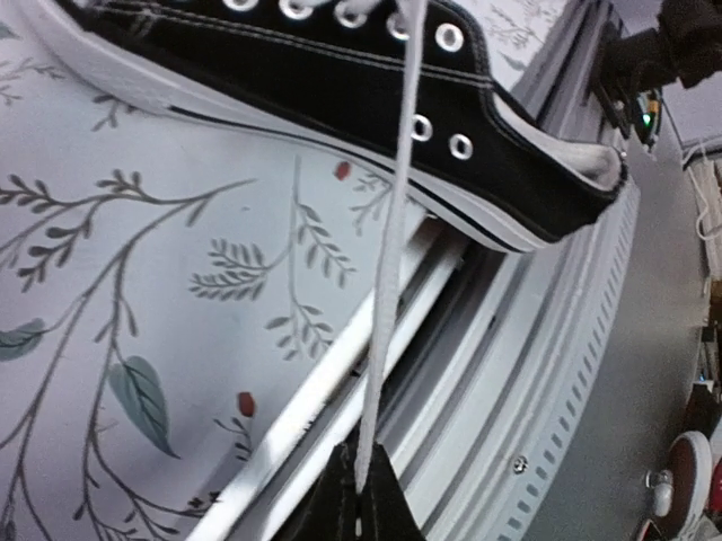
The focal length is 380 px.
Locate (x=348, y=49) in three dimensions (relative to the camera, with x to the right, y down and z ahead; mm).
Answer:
(-3, -66, 104)

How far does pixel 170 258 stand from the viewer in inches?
4.15

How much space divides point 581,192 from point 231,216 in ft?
0.437

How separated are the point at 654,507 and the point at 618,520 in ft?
0.504

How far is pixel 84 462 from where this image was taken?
0.084 metres

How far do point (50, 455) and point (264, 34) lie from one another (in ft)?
0.451

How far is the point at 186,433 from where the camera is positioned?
0.102 m

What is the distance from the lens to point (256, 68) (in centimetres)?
9.3

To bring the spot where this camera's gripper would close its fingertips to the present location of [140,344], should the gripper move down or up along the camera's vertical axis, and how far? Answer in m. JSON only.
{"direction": "up", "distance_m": 0.029}

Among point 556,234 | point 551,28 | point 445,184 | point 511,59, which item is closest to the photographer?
point 445,184

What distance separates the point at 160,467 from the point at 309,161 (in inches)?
4.44

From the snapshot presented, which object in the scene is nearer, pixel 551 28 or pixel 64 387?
pixel 64 387

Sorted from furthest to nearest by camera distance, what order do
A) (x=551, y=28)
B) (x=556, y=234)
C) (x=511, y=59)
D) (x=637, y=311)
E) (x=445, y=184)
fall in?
(x=637, y=311) → (x=551, y=28) → (x=511, y=59) → (x=556, y=234) → (x=445, y=184)

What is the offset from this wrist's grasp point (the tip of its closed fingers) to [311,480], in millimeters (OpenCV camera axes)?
(-17, 25, 28)

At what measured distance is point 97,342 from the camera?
92 millimetres

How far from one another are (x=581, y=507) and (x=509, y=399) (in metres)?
0.152

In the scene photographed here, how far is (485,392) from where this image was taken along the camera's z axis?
0.540 feet

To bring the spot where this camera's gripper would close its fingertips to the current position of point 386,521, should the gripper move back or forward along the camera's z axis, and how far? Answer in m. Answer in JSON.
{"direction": "back", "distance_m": 0.034}

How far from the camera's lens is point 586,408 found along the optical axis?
0.213 m

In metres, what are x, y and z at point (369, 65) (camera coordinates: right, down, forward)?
(0.004, -0.061, 0.107)

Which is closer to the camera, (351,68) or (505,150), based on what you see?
(351,68)

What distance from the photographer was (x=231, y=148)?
0.117 meters

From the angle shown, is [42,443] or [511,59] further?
[511,59]

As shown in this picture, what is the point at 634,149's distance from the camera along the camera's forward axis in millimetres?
308

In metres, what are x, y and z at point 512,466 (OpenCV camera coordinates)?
(0.081, 0.105, 0.171)

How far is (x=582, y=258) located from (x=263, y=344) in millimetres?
203

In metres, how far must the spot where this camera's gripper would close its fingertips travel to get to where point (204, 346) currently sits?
0.056
